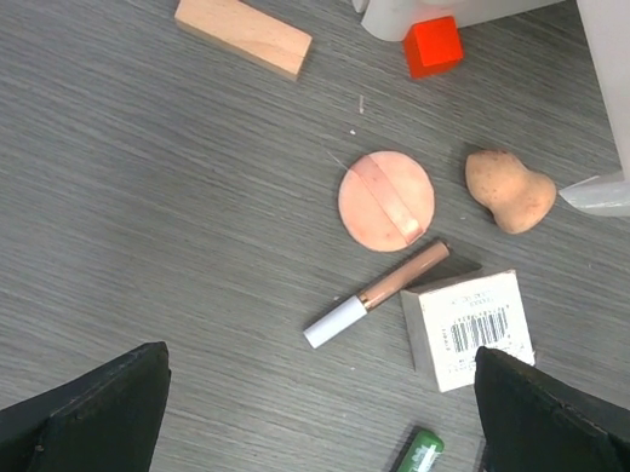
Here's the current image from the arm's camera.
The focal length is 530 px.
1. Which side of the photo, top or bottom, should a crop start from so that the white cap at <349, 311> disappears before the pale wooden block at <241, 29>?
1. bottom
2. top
1. bottom
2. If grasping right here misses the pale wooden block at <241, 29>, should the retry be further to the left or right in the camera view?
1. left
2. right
1. left
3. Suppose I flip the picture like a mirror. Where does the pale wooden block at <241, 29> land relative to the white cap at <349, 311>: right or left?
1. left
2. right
2. right
